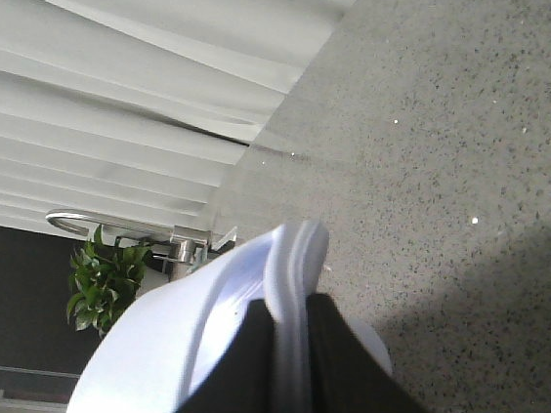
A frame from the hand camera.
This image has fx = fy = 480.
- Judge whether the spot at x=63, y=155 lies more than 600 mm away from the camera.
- yes
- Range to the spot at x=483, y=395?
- Close to 261 mm.
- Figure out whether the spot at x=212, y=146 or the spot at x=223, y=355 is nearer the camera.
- The nearer one is the spot at x=223, y=355.
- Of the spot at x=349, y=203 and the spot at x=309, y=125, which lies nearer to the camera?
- I'd say the spot at x=349, y=203.
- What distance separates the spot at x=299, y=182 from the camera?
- Around 652 mm.
